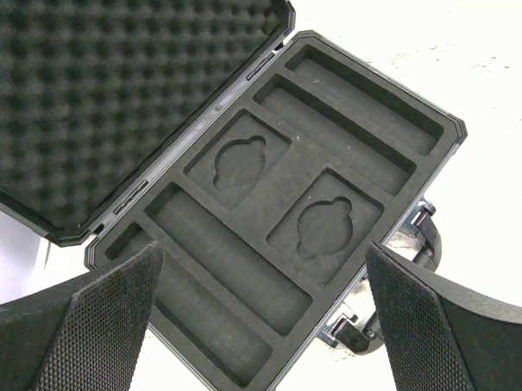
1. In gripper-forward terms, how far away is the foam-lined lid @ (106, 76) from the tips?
19.9 cm.
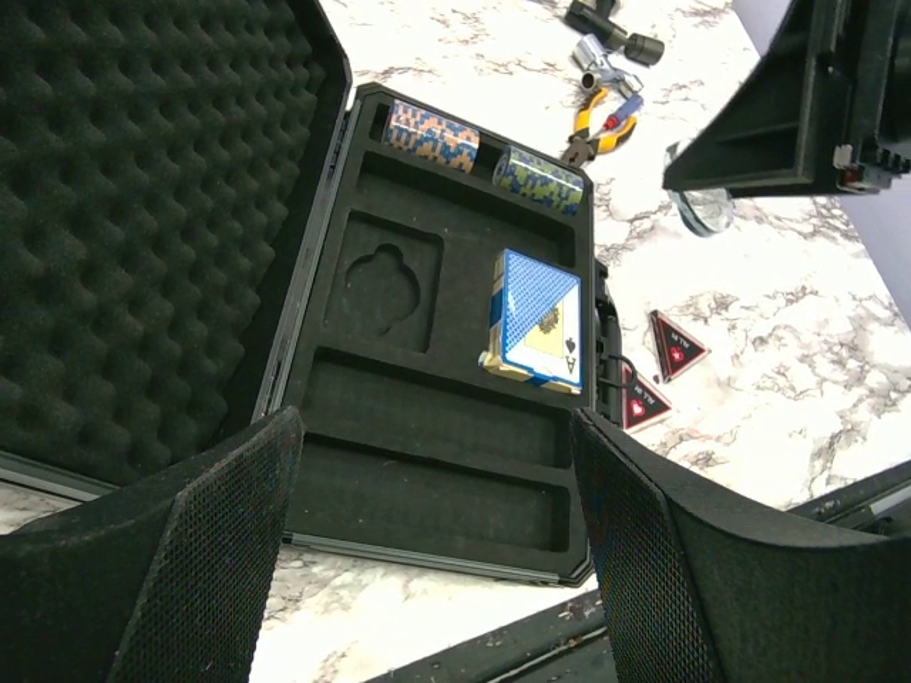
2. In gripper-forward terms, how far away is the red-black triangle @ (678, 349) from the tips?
24.7 cm.
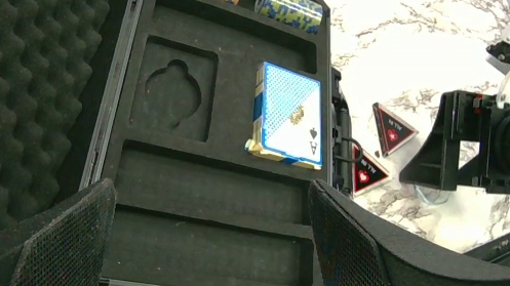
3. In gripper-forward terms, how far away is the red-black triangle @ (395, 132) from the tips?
24.3 cm.
